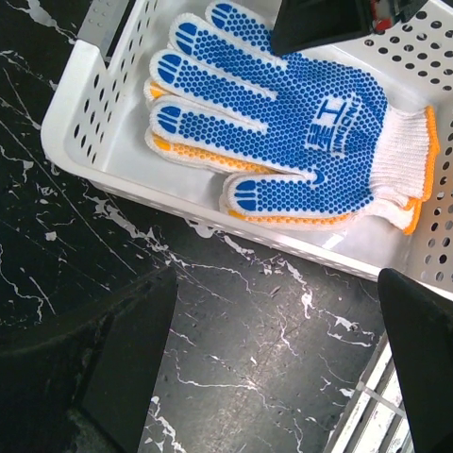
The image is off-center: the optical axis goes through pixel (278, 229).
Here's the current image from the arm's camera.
> The blue-dotted glove's position minus the fingertip position, in camera axes x right, y down, z forward, units of cm: what is it?
(2.8, -10.2, 13.3)
